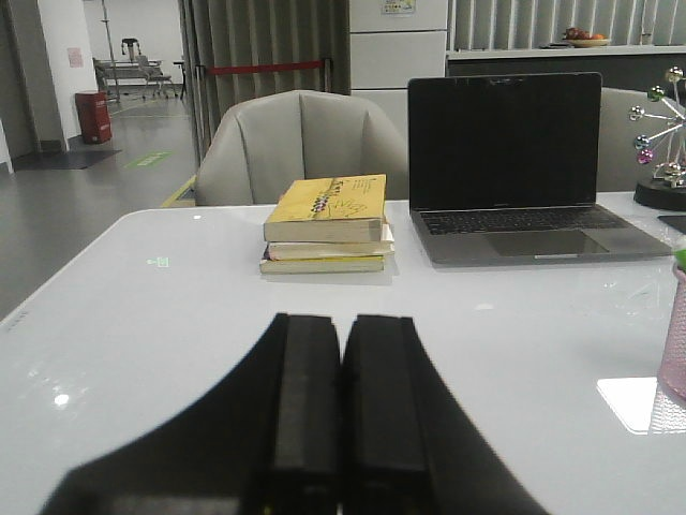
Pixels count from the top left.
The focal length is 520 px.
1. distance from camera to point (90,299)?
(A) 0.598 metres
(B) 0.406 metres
A
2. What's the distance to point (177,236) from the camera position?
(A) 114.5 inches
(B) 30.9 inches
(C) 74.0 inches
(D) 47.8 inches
B
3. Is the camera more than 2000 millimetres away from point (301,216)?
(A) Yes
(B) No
B
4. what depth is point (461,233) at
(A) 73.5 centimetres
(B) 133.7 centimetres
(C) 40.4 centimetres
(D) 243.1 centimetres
A
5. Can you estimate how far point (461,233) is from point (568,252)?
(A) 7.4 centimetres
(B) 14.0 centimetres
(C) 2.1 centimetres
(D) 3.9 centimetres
B
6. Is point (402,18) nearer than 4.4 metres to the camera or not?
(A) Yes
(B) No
A
